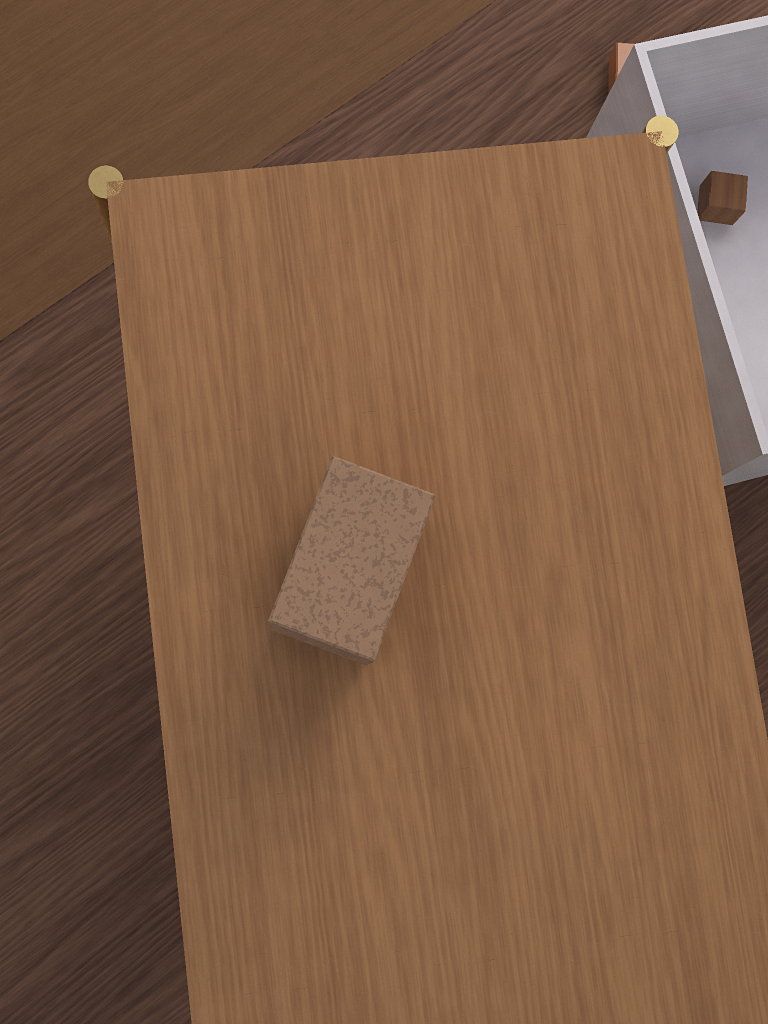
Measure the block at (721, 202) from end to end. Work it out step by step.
True size ≈ 4.1 cm
Edges: (720, 223), (724, 173)
Apparent size = √((724 - 720)² + (223 - 173)²) = 50 px
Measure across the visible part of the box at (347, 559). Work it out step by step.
True size ≈ 3.8 cm
Edges: (299, 541), (403, 581)
Apparent size = √((403 - 299)² + (581 - 541)²) = 111 px
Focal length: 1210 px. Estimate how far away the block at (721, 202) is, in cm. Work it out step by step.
Distance from the camera = focal length × true size / apparent size = 1210 × 4.1 / 50 = 99.2 cm
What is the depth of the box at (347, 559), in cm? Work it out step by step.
Distance from the camera = focal length × true size / apparent size = 1210 × 3.8 / 111 = 41.4 cm
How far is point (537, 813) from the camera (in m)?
0.454
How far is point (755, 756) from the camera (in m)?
0.463
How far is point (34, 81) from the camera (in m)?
1.848
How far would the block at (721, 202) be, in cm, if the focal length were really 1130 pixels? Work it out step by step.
Distance from the camera = focal length × true size / apparent size = 1130 × 4.1 / 50 = 92.7 cm
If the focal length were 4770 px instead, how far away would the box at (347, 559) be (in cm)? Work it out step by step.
Distance from the camera = focal length × true size / apparent size = 4770 × 3.8 / 111 = 163.3 cm
